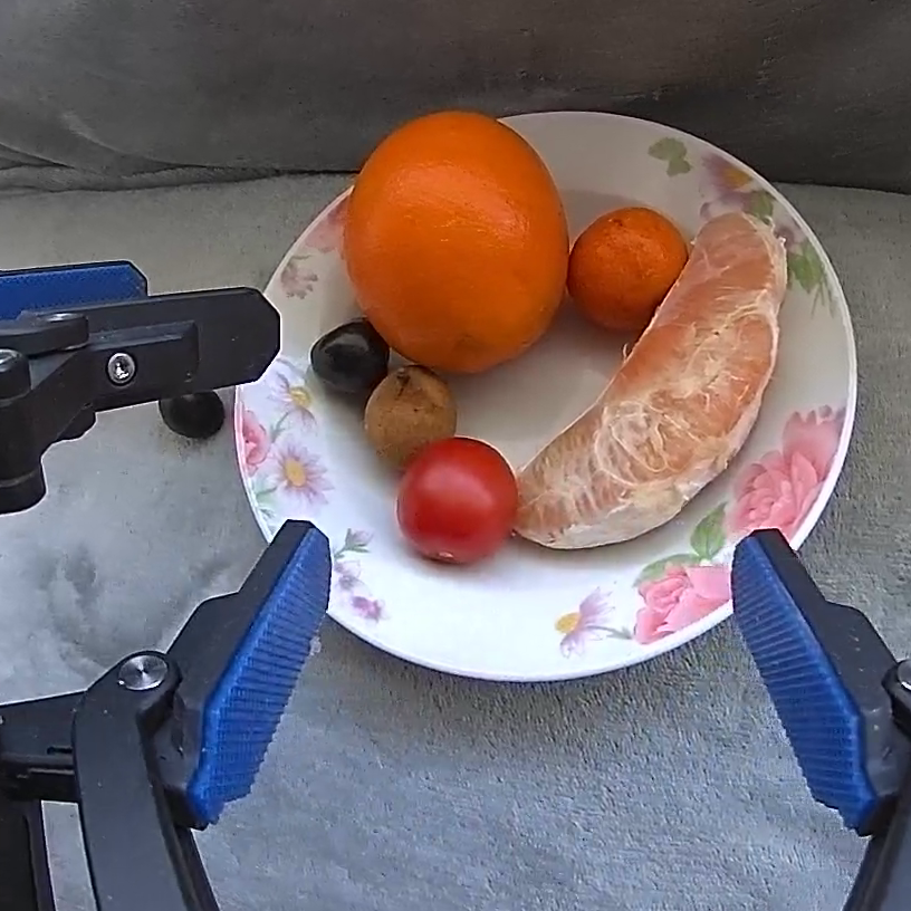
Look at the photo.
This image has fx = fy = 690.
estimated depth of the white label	can't see any white label
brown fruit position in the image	<408, 415>
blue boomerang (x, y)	blue boomerang not found
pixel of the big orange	<458, 240>
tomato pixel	<458, 499>
